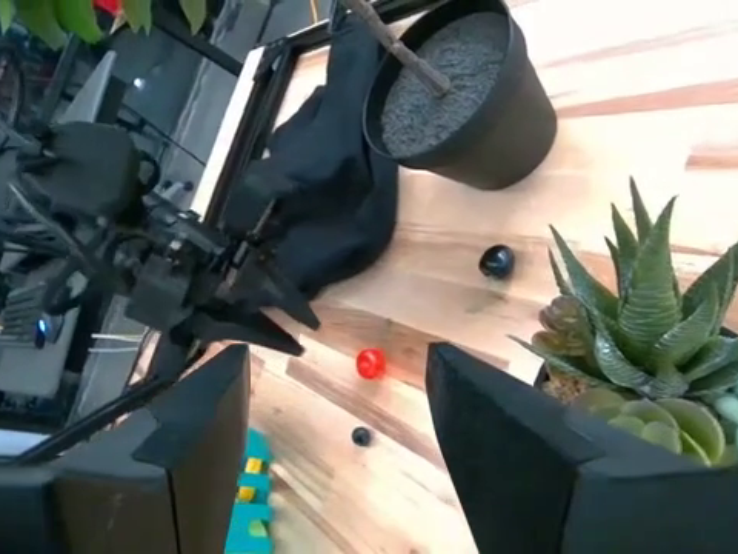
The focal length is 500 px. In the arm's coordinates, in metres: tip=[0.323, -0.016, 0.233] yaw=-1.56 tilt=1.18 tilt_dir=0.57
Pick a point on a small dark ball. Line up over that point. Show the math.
Small dark ball: pixel (497, 262)
Spot straight below the gripper: (718, 475)
Gap right in the image ≈ -0.070 m
Gap up in the image ≈ 0.147 m
Image right, in the arm's axes = (cos(yaw), sin(yaw)) = (cos(-1.56), sin(-1.56)) = (0.011, -1.000)
Image up, in the arm's axes = (-sin(yaw), cos(yaw)) = (1.000, 0.011)
Move = gap right * image right + gap up * image up = -0.070 * (0.011, -1.000) + 0.147 * (1.000, 0.011) = (0.146, 0.072) m
Goal = tip + move = (0.323, -0.016) + (0.146, 0.072) = (0.469, 0.056) m
Distance to move = sqrt(0.146^2 + 0.072^2) = 0.163 m
Lined up before moving (within 0.02 m)? 0.163 >= 0.02, so no
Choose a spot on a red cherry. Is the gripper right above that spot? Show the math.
Red cherry: pixel (371, 362)
Spot straight below the gripper: (718, 475)
Gap right in the image ≈ -0.194 m
Gap up in the image ≈ 0.110 m
Image right, in the arm's axes = (cos(yaw), sin(yaw)) = (cos(-1.56), sin(-1.56)) = (0.011, -1.000)
Image up, in the arm's axes = (-sin(yaw), cos(yaw)) = (1.000, 0.011)
Move = gap right * image right + gap up * image up = -0.194 * (0.011, -1.000) + 0.110 * (1.000, 0.011) = (0.108, 0.195) m
Goal = tip + move = (0.323, -0.016) + (0.108, 0.195) = (0.431, 0.179) m
Distance to move = sqrt(0.108^2 + 0.195^2) = 0.223 m
Lined up (within 0.02 m)? 0.223 >= 0.02, so no
